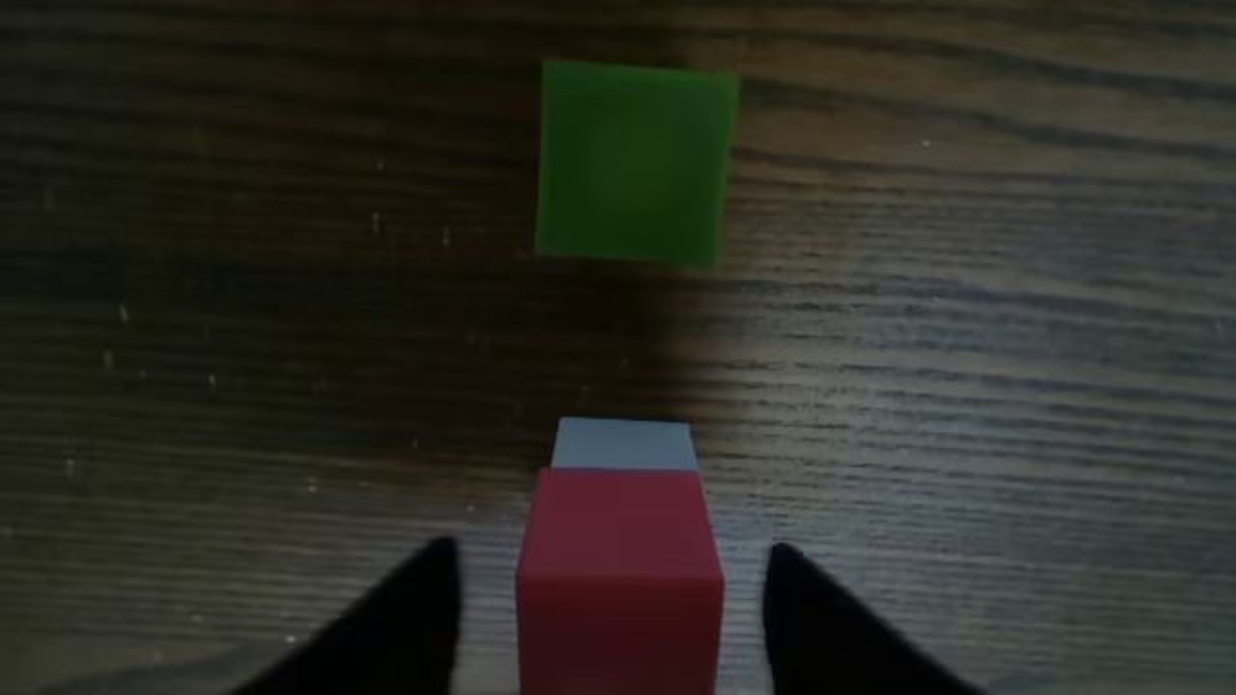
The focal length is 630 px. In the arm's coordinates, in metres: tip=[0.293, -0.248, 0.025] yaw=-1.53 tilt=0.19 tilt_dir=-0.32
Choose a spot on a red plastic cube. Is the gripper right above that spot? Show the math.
Red plastic cube: pixel (618, 589)
Spot straight below the gripper: (606, 580)
Offset right in the image ≈ 0.001 m
Offset up in the image ≈ 0.011 m
Image right, in the arm's axes = (cos(yaw), sin(yaw)) = (cos(-1.53), sin(-1.53)) = (0.041, -0.999)
Image up, in the arm's axes = (-sin(yaw), cos(yaw)) = (0.999, 0.041)
Move = offset right × image right + offset up × image up = 0.001 × (0.041, -0.999) + 0.011 × (0.999, 0.041) = (0.011, -0.001) m
Goal = tip + move = (0.293, -0.248) + (0.011, -0.001) = (0.304, -0.249) m
Length of the move = √(0.011² + (-0.001)²) = 0.011 m
Lined up (within 0.02 m)? 0.011 < 0.02, so yes
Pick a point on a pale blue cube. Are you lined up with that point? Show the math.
Pale blue cube: pixel (624, 446)
Spot straight below the gripper: (606, 580)
Offset right in the image ≈ 0.003 m
Offset up in the image ≈ 0.012 m
Image right, in the arm's axes = (cos(yaw), sin(yaw)) = (cos(-1.53), sin(-1.53)) = (0.041, -0.999)
Image up, in the arm's axes = (-sin(yaw), cos(yaw)) = (0.999, 0.041)
Move = offset right × image right + offset up × image up = 0.003 × (0.041, -0.999) + 0.012 × (0.999, 0.041) = (0.012, -0.003) m
Goal = tip + move = (0.293, -0.248) + (0.012, -0.003) = (0.305, -0.251) m
Length of the move = √(0.012² + (-0.003)²) = 0.012 m
Lined up (within 0.02 m)? 0.012 < 0.02, so yes
